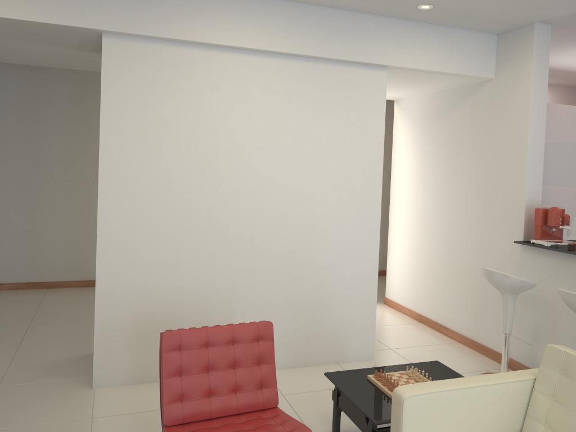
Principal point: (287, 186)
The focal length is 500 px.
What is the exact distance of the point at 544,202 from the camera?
15.9 feet

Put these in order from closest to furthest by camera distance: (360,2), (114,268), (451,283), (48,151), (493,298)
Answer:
(114,268)
(360,2)
(493,298)
(451,283)
(48,151)

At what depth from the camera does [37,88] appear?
6.74 m

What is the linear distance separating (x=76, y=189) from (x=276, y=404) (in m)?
5.05

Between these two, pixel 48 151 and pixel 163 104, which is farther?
pixel 48 151

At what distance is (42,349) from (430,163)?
4.55 metres

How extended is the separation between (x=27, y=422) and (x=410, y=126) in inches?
198

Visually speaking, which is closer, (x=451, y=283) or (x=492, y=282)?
(x=492, y=282)

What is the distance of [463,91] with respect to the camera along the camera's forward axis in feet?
17.6

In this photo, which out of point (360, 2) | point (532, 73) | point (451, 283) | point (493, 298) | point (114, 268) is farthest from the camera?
point (451, 283)

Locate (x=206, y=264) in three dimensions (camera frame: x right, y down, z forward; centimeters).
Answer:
(-68, 65, 415)

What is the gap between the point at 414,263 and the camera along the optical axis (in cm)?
615

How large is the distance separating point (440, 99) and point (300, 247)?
8.62ft

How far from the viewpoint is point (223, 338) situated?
2.97 m

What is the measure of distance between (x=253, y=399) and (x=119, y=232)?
173 centimetres

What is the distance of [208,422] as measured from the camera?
2.82 metres

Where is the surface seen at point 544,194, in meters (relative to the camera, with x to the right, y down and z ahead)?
(2.49, 0.08, 4.84)

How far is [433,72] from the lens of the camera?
15.8ft

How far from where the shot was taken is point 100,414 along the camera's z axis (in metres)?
3.51

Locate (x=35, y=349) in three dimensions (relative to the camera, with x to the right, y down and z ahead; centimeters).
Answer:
(-237, 152, 467)

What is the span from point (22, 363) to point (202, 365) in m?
2.36

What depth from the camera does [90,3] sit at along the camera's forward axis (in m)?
3.68

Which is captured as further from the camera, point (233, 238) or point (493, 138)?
point (493, 138)
